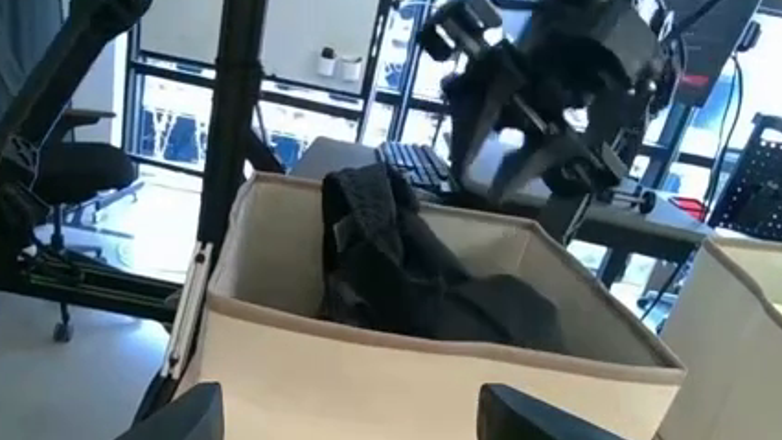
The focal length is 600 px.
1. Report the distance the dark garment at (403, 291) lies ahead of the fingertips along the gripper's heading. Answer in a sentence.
To be level with the dark garment at (403, 291), the gripper must still advance 32.3 centimeters.
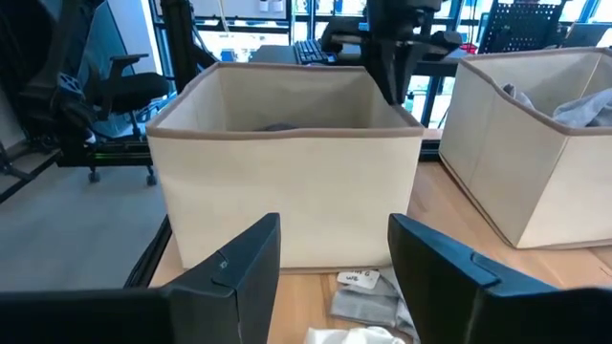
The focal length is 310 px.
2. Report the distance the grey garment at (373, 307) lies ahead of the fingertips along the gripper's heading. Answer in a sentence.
To be level with the grey garment at (373, 307), the gripper must still advance 19.8 centimeters.
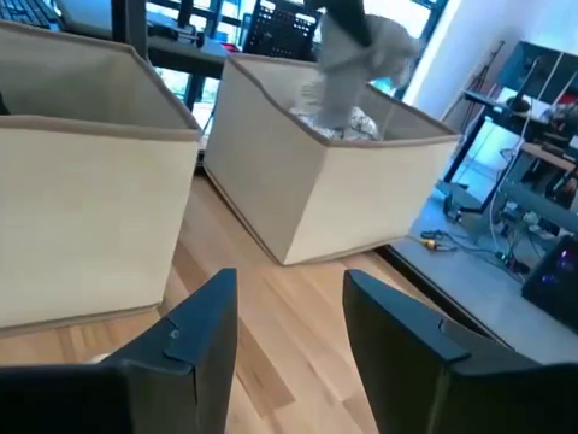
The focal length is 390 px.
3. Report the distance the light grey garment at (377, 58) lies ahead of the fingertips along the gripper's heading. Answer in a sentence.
To be level with the light grey garment at (377, 58), the gripper must still advance 38.0 centimeters.
